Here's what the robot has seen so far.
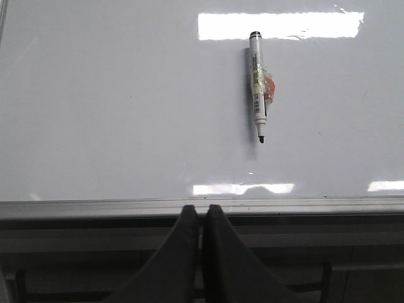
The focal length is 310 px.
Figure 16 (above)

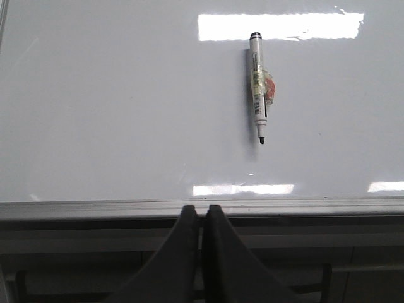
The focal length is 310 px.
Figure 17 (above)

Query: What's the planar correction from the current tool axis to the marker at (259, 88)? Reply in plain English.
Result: 69 millimetres to the right and 1 millimetre up to line up with the marker at (259, 88).
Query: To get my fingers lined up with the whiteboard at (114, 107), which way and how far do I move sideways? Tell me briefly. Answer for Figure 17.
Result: About 98 millimetres to the left, I think.
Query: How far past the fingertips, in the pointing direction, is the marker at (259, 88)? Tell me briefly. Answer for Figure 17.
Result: 255 millimetres ahead.
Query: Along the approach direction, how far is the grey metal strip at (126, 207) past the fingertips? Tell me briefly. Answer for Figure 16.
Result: Approx. 190 millimetres.
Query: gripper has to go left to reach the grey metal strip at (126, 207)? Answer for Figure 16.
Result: Yes
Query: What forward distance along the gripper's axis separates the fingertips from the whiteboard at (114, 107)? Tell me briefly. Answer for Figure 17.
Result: Looks like 255 millimetres.
